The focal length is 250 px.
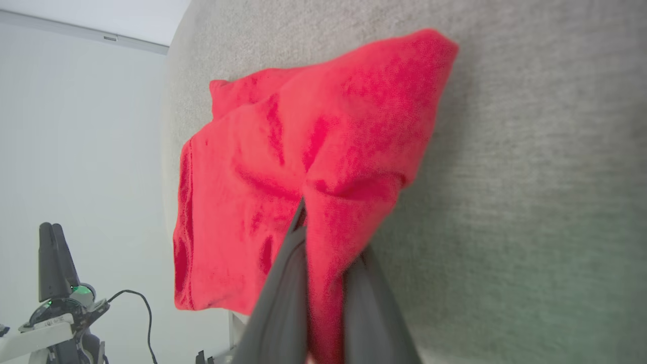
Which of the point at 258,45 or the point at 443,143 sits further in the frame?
the point at 258,45

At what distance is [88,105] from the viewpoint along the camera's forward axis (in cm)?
75.3

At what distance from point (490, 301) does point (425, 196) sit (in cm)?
4.5

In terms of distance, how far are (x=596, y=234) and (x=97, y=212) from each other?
1.023 m

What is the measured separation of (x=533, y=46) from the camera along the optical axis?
0.245 ft

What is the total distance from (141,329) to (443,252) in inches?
40.60

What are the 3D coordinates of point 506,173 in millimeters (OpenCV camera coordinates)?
(63, -2, 82)

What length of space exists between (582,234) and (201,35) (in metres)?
0.404

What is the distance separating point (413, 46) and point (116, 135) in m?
1.018

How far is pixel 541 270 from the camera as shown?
7.7 centimetres

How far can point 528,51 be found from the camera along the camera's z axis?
0.076 metres

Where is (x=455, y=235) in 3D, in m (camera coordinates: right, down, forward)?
(0.052, 0.022, 0.095)

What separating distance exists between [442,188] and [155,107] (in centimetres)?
102.7

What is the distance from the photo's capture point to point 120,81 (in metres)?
0.810

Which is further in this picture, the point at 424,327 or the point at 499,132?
the point at 424,327

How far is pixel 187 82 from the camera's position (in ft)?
1.239

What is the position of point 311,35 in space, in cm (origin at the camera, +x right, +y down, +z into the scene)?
(-0.6, -8.8, 15.1)

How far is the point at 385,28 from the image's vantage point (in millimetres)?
113

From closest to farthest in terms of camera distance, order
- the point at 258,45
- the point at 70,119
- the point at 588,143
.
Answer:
1. the point at 588,143
2. the point at 258,45
3. the point at 70,119

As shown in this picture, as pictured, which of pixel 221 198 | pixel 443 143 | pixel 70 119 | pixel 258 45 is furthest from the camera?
pixel 70 119

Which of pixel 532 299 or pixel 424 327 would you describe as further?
pixel 424 327

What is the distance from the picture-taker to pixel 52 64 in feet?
2.267

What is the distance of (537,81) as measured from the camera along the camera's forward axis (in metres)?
0.074
